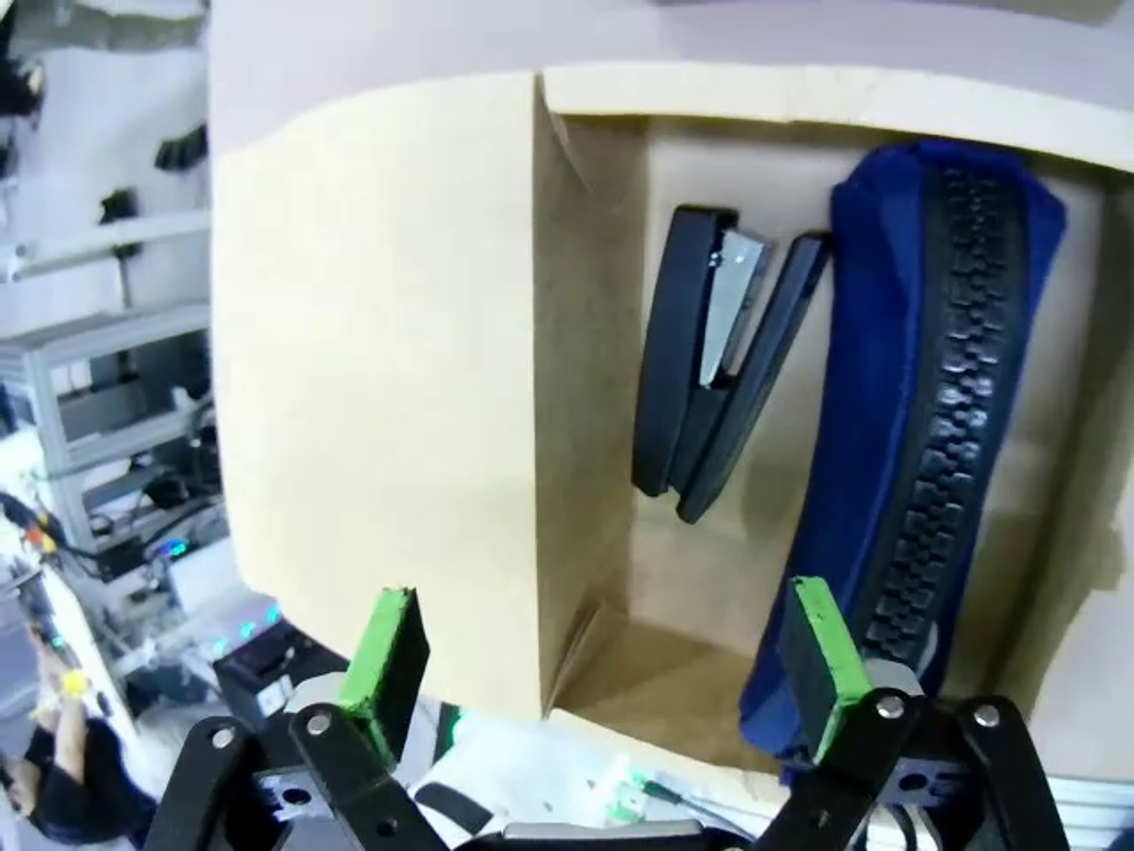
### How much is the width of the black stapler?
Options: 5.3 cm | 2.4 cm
5.3 cm

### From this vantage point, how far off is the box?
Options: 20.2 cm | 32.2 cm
20.2 cm

